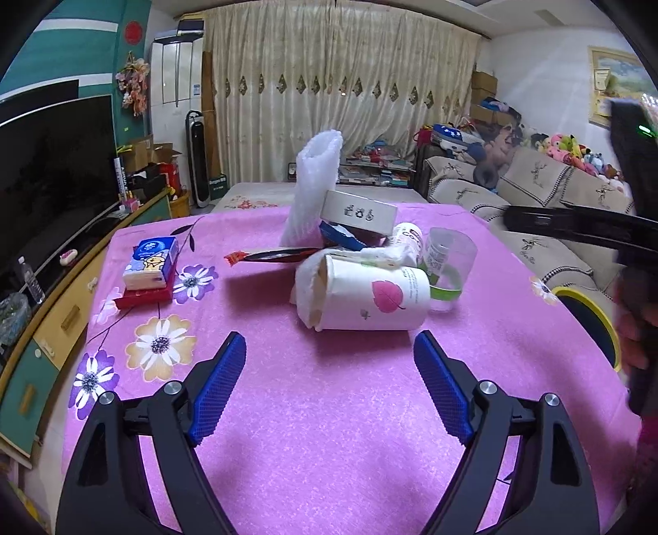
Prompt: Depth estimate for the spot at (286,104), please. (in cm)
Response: 218.1

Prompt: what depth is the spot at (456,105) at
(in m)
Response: 2.090

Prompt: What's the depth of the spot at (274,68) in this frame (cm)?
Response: 189.7

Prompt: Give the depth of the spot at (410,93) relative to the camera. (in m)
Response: 2.064

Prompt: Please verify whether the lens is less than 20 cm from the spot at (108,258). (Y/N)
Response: N

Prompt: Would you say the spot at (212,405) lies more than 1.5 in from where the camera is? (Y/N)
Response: Y

